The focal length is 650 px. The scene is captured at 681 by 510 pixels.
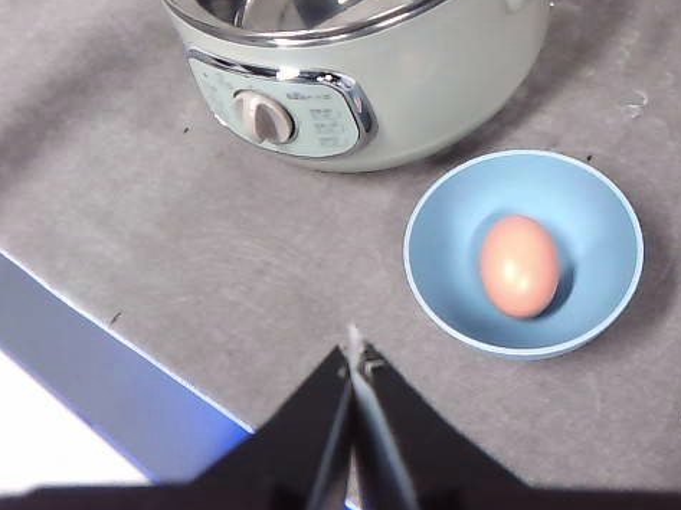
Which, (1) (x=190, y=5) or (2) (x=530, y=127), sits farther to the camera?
(2) (x=530, y=127)

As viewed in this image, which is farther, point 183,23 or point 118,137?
point 118,137

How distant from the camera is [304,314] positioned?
1.352 feet

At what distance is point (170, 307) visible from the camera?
0.438 metres

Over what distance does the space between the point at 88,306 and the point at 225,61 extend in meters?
0.202

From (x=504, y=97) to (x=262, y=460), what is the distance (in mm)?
366

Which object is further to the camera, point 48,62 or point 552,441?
point 48,62

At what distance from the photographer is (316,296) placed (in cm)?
41.6

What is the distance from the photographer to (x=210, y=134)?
501mm

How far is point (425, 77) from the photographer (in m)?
0.355

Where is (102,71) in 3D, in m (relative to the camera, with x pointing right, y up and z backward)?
(-0.206, 0.159, -0.565)

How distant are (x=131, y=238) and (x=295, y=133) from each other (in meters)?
0.164

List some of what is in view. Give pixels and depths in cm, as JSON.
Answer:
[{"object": "reddish-brown egg", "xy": [520, 265], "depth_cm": 34.9}]

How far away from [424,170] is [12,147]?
1.145ft

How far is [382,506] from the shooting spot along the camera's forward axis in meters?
0.097

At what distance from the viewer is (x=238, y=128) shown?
405 mm

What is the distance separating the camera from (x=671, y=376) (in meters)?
0.342

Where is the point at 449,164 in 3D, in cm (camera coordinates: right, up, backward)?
(7.4, 6.1, -43.6)
